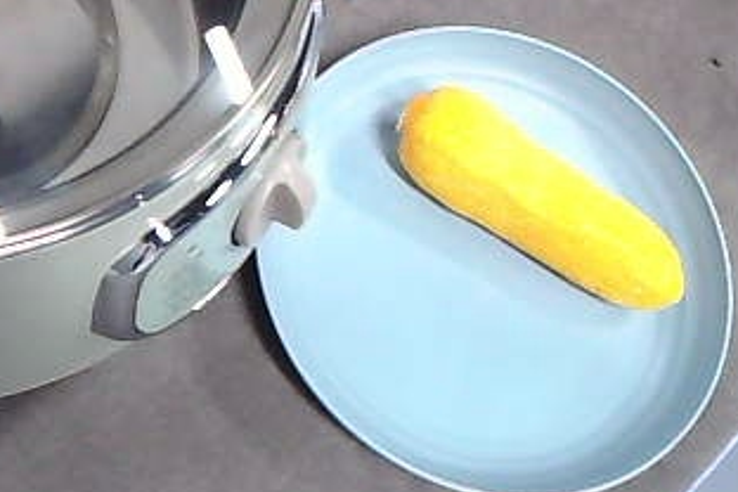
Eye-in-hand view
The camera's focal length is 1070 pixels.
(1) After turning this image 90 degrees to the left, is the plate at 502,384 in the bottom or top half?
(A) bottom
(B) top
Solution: (B)
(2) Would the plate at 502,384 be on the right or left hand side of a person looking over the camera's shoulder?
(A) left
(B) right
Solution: (B)
